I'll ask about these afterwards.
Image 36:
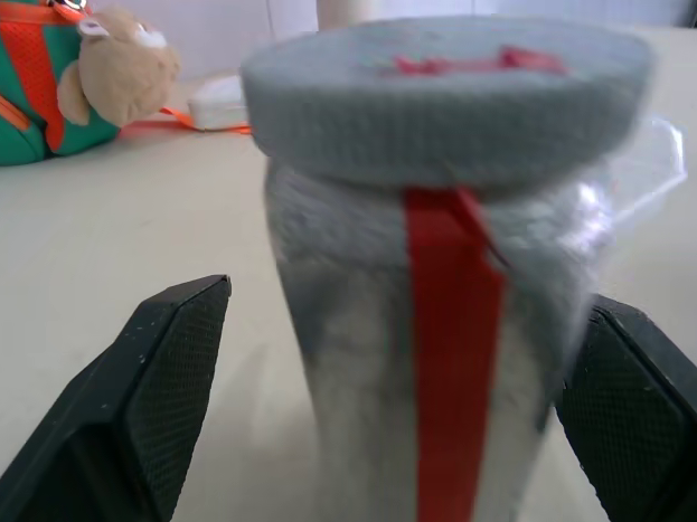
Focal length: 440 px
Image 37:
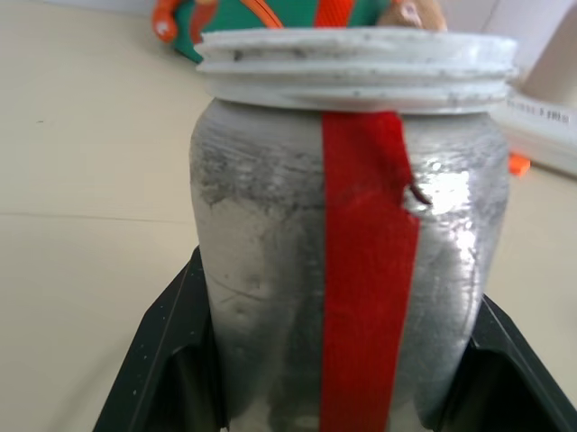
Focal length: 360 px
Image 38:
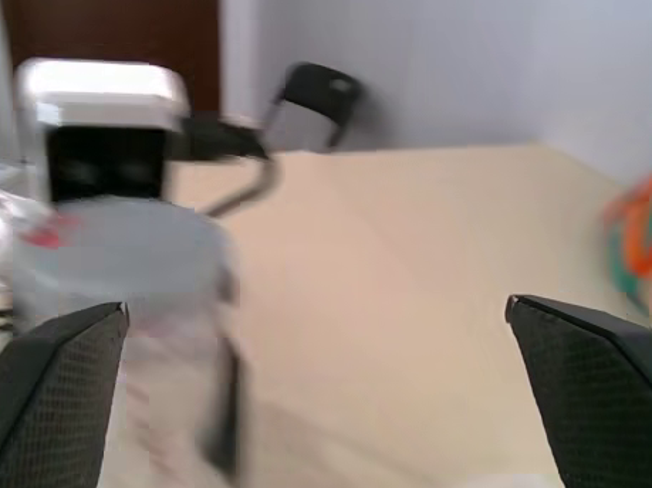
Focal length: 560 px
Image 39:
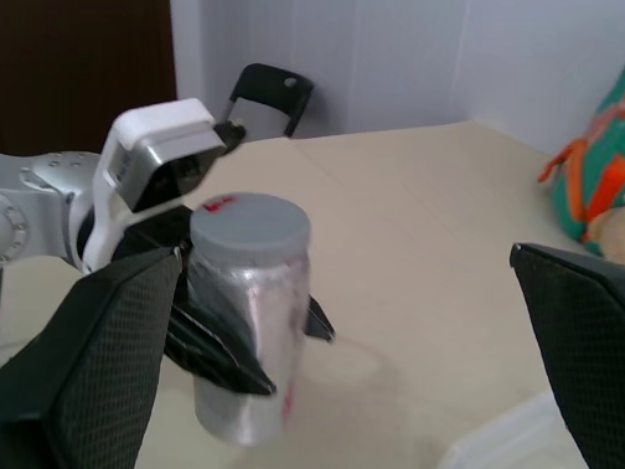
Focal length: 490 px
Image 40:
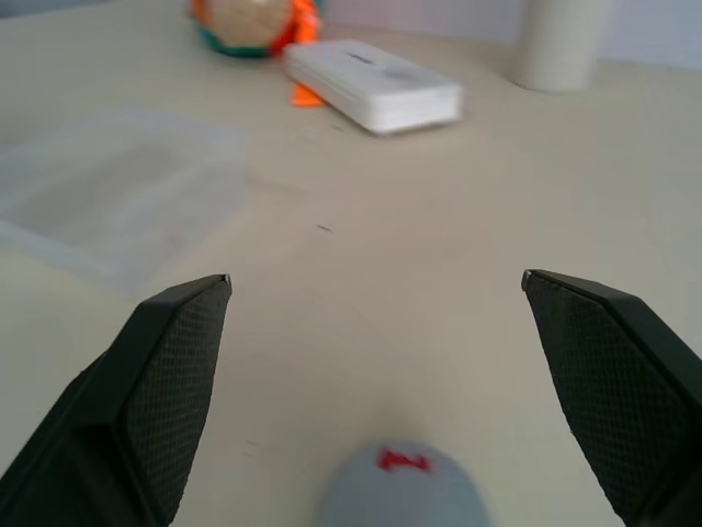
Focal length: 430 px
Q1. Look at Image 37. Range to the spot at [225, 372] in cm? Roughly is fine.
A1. 6 cm

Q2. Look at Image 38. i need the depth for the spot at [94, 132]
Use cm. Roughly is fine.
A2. 17 cm

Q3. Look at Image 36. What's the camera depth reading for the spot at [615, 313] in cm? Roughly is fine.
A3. 7 cm

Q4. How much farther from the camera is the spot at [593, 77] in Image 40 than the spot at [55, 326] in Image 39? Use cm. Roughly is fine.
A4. 38 cm

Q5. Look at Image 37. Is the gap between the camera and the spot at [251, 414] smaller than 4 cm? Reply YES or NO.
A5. NO

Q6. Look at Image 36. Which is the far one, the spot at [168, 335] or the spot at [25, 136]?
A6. the spot at [25, 136]

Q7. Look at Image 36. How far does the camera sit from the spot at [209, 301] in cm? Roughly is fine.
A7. 9 cm

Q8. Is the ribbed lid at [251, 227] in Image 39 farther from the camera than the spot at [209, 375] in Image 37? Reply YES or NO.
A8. YES

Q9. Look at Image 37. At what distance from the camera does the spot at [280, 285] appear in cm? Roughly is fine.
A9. 5 cm

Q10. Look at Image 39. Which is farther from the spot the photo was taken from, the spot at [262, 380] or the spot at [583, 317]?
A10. the spot at [262, 380]

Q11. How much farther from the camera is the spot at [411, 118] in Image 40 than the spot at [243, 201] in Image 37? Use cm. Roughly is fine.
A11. 27 cm

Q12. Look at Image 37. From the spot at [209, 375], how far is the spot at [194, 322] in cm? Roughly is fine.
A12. 1 cm

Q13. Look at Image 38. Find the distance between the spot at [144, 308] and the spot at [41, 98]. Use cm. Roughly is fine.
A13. 8 cm

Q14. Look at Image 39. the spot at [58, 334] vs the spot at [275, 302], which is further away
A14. the spot at [275, 302]

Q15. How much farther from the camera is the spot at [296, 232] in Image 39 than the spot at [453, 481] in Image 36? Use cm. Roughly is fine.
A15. 12 cm

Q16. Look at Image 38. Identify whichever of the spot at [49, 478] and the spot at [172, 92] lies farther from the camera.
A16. the spot at [172, 92]

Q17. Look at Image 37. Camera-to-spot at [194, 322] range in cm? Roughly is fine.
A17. 6 cm

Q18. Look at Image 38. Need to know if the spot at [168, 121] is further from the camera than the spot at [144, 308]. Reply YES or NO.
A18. YES

